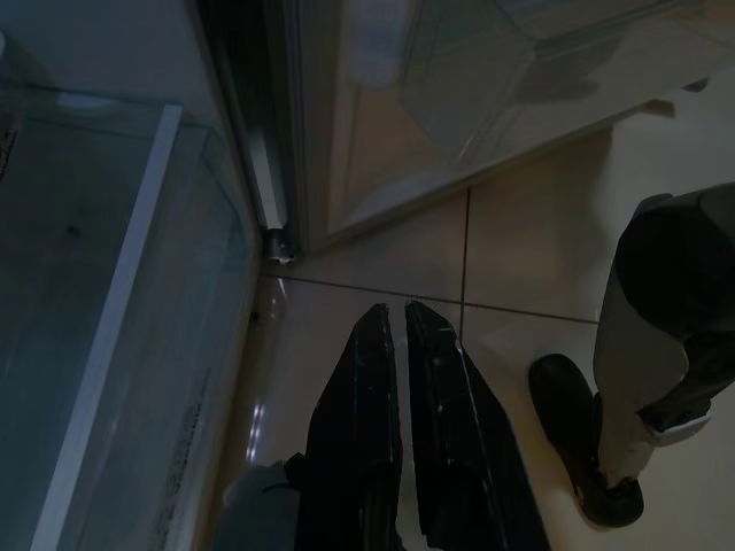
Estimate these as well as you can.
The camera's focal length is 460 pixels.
Question: From this vantage point, how far off is point x=485, y=328?
a: 40.2 inches
b: 64.7 inches
c: 104.0 inches
d: 25.0 inches
Answer: d: 25.0 inches

Question: Distance between point x=485, y=328 and point x=611, y=278 please
a: 11.8 inches
b: 7.3 inches
Answer: a: 11.8 inches

Question: Point x=600, y=510 and point x=446, y=278: distance?
a: 27.3 inches
b: 13.5 inches
Answer: b: 13.5 inches

Question: depth from camera for point x=23, y=385
a: 17.5 inches
b: 35.6 inches
Answer: a: 17.5 inches

Question: Find the distance between point x=193, y=63 and the camera.
a: 5.2 inches
b: 10.2 inches
c: 20.1 inches
d: 2.6 inches
Answer: b: 10.2 inches

